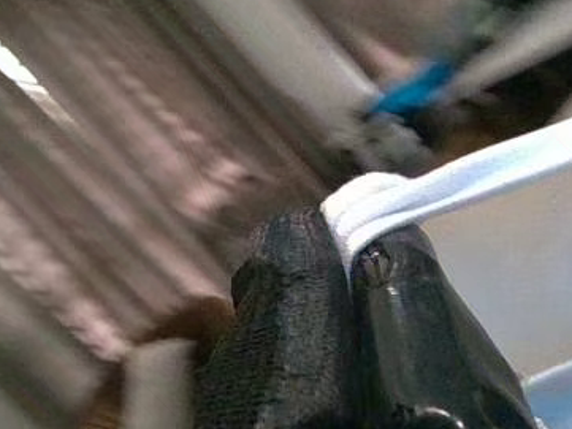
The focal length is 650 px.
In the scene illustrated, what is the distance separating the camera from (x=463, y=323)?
2.65 inches

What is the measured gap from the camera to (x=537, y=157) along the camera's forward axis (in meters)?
0.085

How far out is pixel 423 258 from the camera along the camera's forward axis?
75 mm

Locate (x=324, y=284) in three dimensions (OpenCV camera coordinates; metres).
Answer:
(0.004, 0.008, 0.072)

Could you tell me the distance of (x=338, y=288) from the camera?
0.239ft

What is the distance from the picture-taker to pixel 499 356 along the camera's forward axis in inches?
2.70

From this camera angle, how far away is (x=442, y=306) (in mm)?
68

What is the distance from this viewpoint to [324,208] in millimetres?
89

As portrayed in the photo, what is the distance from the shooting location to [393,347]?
0.063 m

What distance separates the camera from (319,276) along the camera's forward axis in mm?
74
